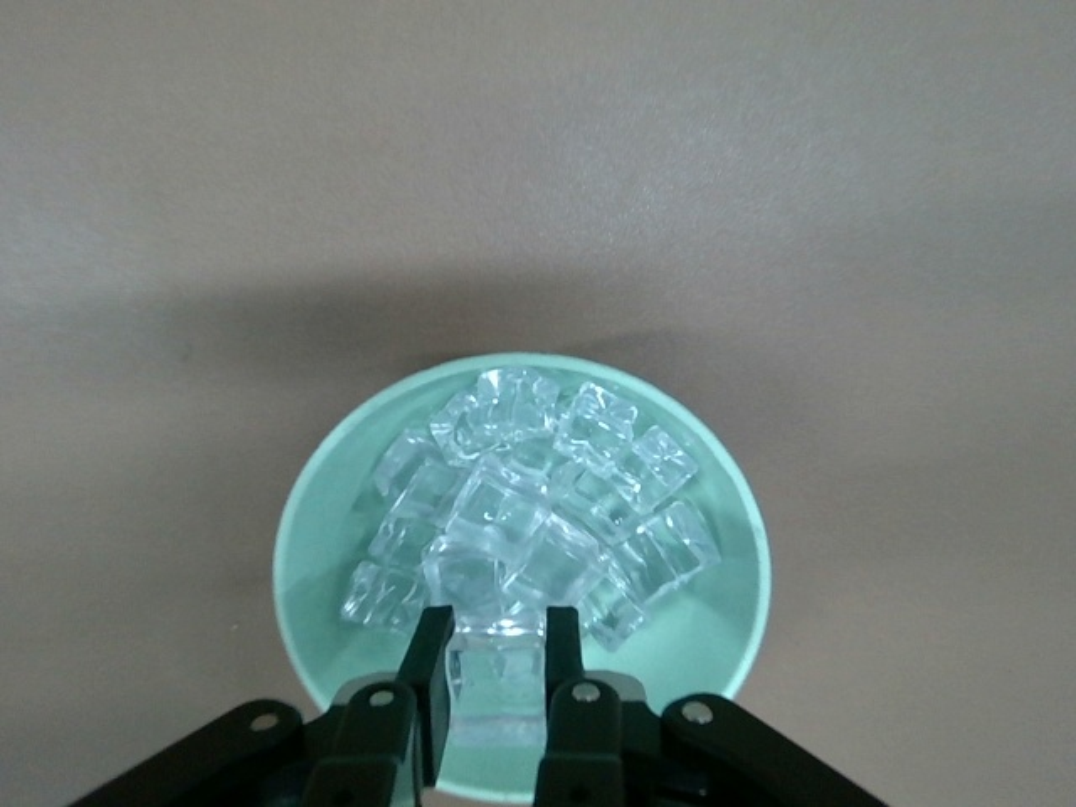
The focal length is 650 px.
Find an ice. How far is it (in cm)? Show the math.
Pixel: (599, 419)
Opposite edges: (568, 411), (627, 446)
Size in the image = sqrt((627 - 568)**2 + (446 - 411)**2) = 69 px
Real size ~ 2.0 cm
Distance from the camera = focal length * real size / size in the image = 650 * 2.0 / 69 = 18.8 cm
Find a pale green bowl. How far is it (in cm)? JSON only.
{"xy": [700, 643], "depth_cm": 19.1}
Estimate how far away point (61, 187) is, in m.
0.20
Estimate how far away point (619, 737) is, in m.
0.10
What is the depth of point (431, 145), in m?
0.20
